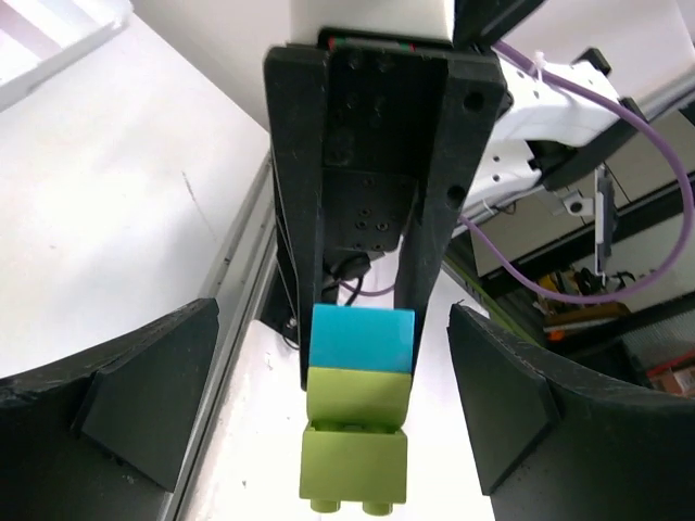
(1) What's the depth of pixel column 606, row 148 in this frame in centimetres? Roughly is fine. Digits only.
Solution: 42
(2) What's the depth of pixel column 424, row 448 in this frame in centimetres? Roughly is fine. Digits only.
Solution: 63
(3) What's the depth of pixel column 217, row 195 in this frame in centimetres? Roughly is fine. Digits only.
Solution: 56
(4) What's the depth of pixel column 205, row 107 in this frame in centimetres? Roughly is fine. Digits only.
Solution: 62
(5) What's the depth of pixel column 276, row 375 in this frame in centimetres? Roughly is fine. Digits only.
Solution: 48
